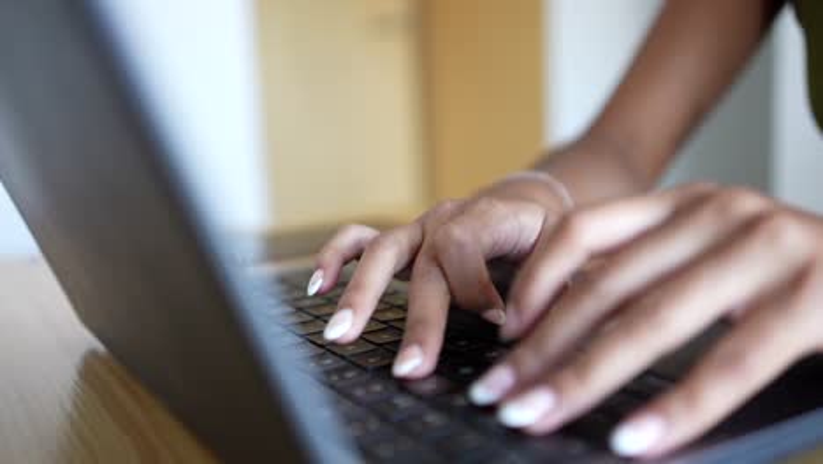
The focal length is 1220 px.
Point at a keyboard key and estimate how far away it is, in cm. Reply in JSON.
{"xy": [465, 445], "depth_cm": 32.6}
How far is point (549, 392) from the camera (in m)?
0.34
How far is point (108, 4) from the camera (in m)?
0.25
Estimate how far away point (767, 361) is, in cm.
35.0
